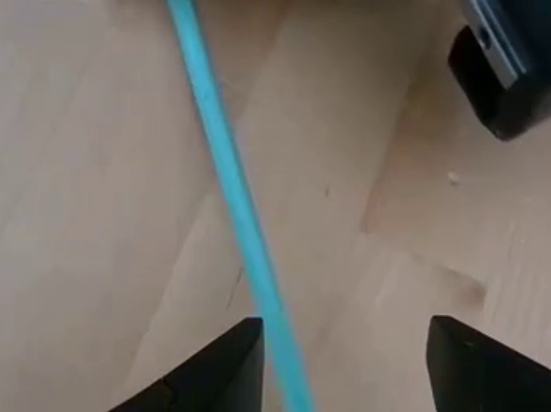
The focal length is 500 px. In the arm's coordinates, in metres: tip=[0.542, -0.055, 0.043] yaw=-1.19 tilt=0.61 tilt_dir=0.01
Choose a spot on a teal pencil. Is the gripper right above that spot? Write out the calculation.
Teal pencil: pixel (250, 245)
Spot straight below the gripper: (294, 344)
Error right in the image ≈ -0.014 m
Error up in the image ≈ 0.028 m
Image right, in the arm's axes = (cos(yaw), sin(yaw)) = (cos(-1.19), sin(-1.19)) = (0.372, -0.928)
Image up, in the arm's axes = (-sin(yaw), cos(yaw)) = (0.928, 0.372)
Move = error right · image right + error up · image up = -0.014 · (0.372, -0.928) + 0.028 · (0.928, 0.372) = (0.021, 0.023) m
New position = tip + move = (0.542, -0.055) + (0.021, 0.023) = (0.563, -0.032) m
Length of the move = √(0.021² + 0.023²) = 0.031 m
Lined up (within 0.02 m)? 0.031 ≥ 0.02, so no
